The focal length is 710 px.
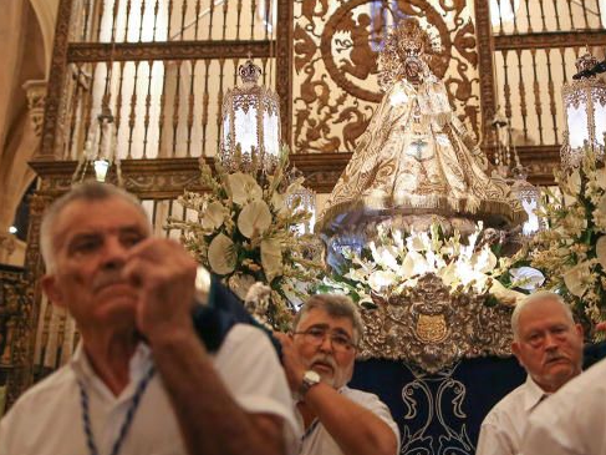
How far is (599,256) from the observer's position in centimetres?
298

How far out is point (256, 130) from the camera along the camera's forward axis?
4303 millimetres

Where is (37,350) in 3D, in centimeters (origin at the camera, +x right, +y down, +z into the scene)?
(-200, 94, 580)

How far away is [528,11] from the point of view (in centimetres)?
633

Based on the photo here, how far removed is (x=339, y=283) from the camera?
350 cm

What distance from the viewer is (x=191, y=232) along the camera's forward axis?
325cm

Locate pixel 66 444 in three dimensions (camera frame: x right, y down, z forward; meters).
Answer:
(-0.37, 0.34, 1.19)

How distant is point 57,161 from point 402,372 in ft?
13.3

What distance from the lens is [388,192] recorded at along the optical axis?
3990 millimetres

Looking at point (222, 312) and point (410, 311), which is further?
point (410, 311)

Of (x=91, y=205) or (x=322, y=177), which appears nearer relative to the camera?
(x=91, y=205)

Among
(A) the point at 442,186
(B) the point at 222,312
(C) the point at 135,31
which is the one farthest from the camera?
(C) the point at 135,31

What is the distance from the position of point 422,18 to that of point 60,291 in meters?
5.85

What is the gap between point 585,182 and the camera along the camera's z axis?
3168 mm

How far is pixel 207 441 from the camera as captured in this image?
3.30 feet

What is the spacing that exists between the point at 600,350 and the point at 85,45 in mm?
5751

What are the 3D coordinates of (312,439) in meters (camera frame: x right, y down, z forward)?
(0.03, 0.61, 2.10)

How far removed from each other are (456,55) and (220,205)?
13.1ft

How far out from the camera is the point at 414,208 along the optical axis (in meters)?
3.93

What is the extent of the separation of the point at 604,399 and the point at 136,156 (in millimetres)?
7100

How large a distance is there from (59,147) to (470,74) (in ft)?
11.9

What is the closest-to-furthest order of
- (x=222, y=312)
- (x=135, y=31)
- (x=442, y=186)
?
(x=222, y=312), (x=442, y=186), (x=135, y=31)

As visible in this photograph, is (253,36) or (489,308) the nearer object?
(489,308)
